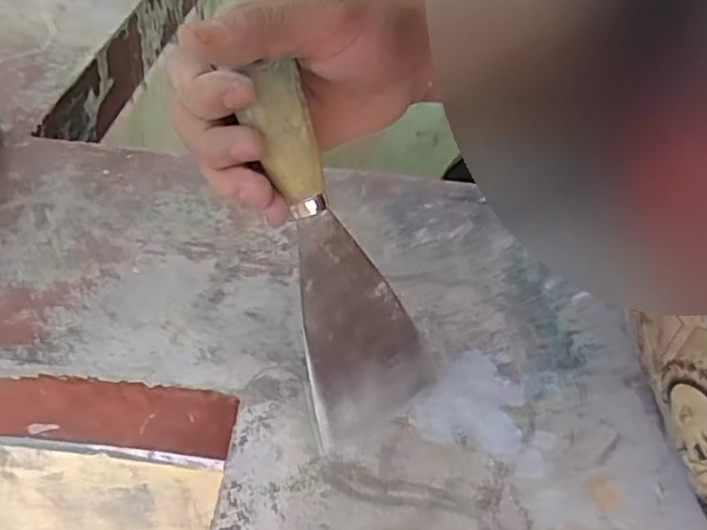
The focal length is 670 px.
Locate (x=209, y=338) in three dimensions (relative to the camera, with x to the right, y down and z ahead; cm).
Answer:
(-7.9, 4.0, 36.5)

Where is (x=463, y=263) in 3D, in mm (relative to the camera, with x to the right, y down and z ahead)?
(69, -1, 430)

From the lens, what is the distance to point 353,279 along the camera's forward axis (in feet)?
1.009

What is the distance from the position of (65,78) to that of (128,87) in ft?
0.410

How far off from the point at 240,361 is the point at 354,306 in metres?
0.082

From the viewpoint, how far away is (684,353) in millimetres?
297

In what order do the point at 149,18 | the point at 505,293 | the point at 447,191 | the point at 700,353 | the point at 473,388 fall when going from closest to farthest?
1. the point at 700,353
2. the point at 473,388
3. the point at 505,293
4. the point at 447,191
5. the point at 149,18

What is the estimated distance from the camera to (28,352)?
348mm

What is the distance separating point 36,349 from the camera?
1.148 ft

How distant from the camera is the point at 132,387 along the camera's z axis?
1.135 ft

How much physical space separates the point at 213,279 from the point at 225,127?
161mm

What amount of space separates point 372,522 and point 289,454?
0.049m

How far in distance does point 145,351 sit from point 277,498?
11.0 centimetres

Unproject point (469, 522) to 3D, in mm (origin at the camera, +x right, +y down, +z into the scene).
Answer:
(51, 113, 305)

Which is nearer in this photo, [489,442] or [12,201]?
[489,442]

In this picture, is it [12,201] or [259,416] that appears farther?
[12,201]

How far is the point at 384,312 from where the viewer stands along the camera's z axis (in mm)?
320

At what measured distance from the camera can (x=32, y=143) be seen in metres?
0.487

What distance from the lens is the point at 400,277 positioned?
1.363 feet

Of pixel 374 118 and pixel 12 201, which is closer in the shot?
pixel 374 118

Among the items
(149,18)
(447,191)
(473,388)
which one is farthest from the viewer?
(149,18)

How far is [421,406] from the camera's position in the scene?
1.135 ft

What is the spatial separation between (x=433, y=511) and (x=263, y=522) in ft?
0.249
